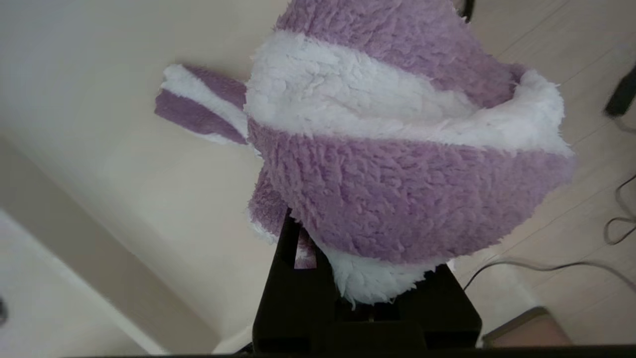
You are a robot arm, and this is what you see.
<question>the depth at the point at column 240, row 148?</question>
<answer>around 31 cm</answer>
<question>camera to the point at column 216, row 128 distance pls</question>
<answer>around 30 cm</answer>
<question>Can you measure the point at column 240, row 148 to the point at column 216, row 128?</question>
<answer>around 3 cm</answer>
